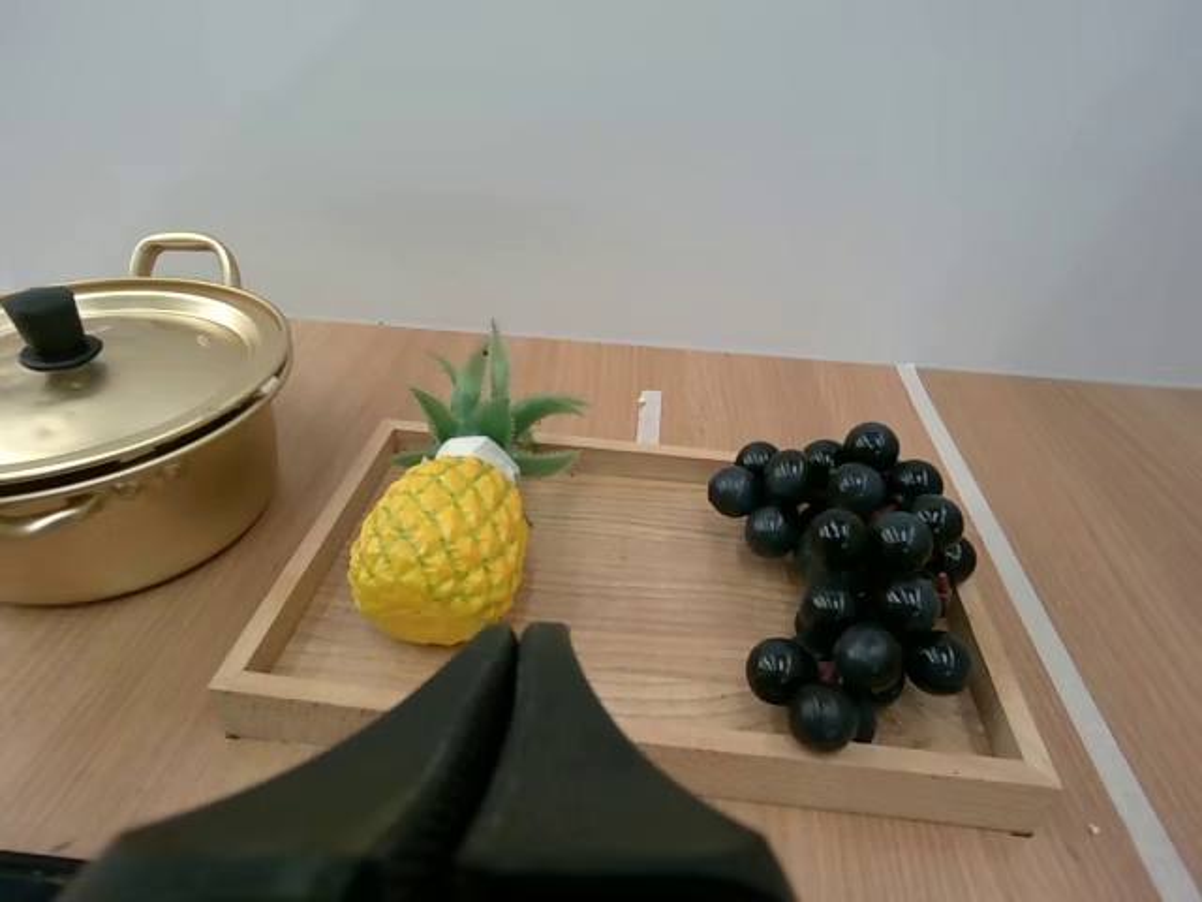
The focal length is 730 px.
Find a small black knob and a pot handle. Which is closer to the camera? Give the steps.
Small black knob: at (44, 314), depth ~ 27.0 cm
Pot handle: at (153, 245), depth ~ 36.1 cm
Comparison: 27.0 < 36.1
Closer to the camera: small black knob
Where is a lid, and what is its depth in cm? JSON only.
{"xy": [119, 367], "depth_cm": 28.6}
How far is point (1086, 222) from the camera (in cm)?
41.4
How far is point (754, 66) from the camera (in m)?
0.384
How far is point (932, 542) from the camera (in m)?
0.242
